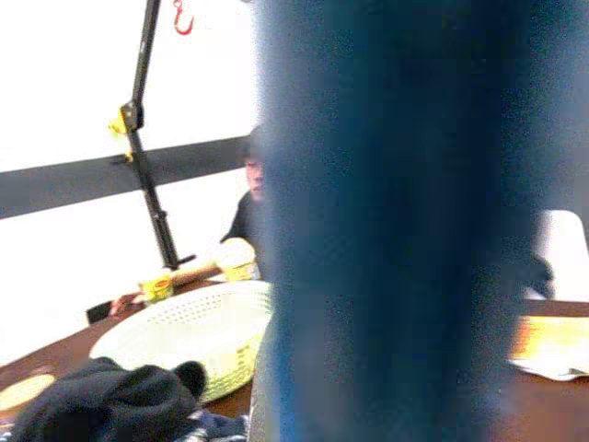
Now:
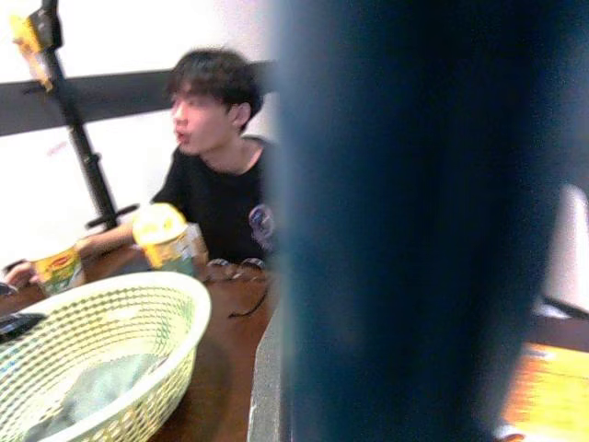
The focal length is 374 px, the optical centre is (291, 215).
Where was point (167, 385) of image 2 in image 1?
[250, 337]
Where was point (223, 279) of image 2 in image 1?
hidden
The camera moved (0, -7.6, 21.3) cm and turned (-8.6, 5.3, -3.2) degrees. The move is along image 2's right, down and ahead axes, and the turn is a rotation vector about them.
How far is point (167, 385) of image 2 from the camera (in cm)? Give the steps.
Match in image 1: (250, 337)
Lens distortion: small
Without the rotation = (250, 337) rotated by (8.6, -5.3, 3.2) degrees = (212, 275)
Shift in y = 275 − 385 = -110 px
Pixels from centre = 275 − 215 = 60 px
Depth = (focal length × move down − pixels from centre × move ahead) ÷ shift = (374 × (-7.6) − 60 × 21.3) ÷ (-110) = (-2842.4 − 1278) ÷ (-110) = -4120.4 ÷ (-110) = 37.5 cm
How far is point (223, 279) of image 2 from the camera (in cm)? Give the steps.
Match in image 1: hidden, so can't triangulate
Estimated depth ≈ 69.6 cm
